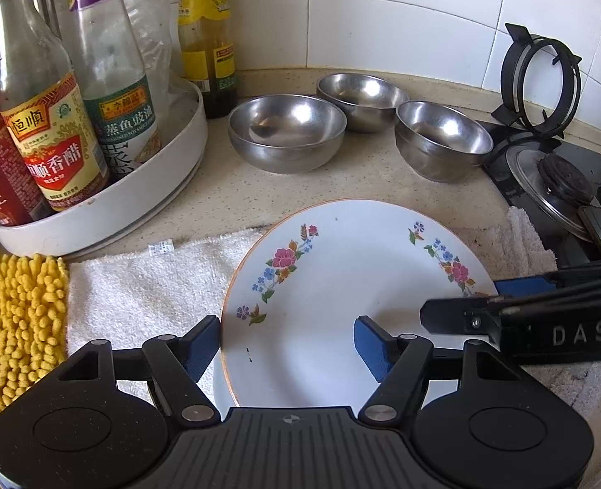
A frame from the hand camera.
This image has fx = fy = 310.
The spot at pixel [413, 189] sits 30 cm from the camera.
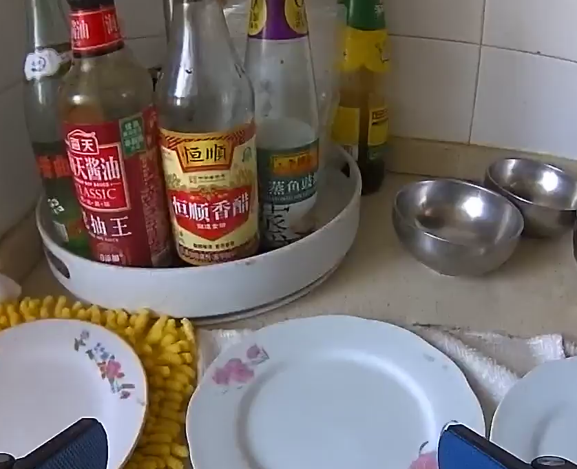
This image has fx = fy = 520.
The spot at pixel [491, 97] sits 55 cm from the camera.
